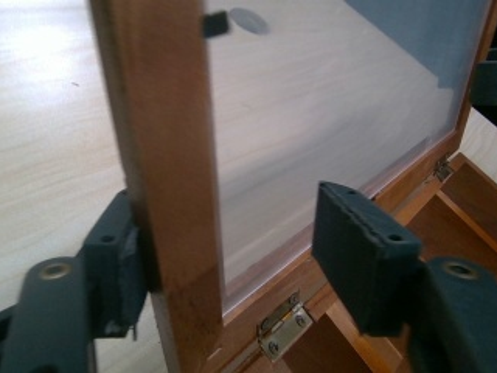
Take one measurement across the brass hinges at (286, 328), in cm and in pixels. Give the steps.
True size ≈ 1.1 cm
Edge pixels: (271, 313), (297, 339)
Apparent size = sqrt((297 - 271)^2 + (339 - 313)^2) = 37 px
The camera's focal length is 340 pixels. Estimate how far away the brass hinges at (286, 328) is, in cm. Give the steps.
Depth = focal length * true size / apparent size = 340 * 1.1 / 37 = 10.1 cm
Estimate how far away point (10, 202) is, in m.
0.17
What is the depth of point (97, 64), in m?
0.24
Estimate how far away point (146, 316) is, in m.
0.16
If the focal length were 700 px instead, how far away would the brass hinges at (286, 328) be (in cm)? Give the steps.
Depth = focal length * true size / apparent size = 700 * 1.1 / 37 = 20.8 cm
